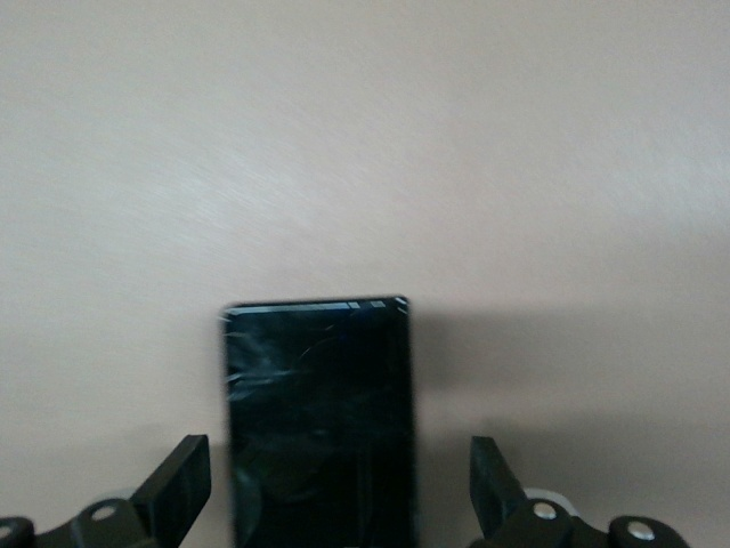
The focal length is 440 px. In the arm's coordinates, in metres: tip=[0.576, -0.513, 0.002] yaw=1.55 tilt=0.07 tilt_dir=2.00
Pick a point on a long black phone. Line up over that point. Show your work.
Long black phone: at (321, 417)
Going straight down, the gripper lands at: (340, 446)
Gap right in the image ≈ -0.005 m
Gap up in the image ≈ 0.021 m
Image right, in the arm's axes = (cos(yaw), sin(yaw)) = (cos(1.55), sin(1.55)) = (0.021, 1.000)
Image up, in the arm's axes = (-sin(yaw), cos(yaw)) = (-1.000, 0.021)
Move = gap right × image right + gap up × image up = -0.005 × (0.021, 1.000) + 0.021 × (-1.000, 0.021) = (-0.021, -0.005) m
Goal = tip + move = (0.576, -0.513) + (-0.021, -0.005) = (0.555, -0.518) m
Length of the move = √((-0.021)² + (-0.005)²) = 0.022 m
Lined up already (within 0.02 m)? 0.022 ≥ 0.02, so no
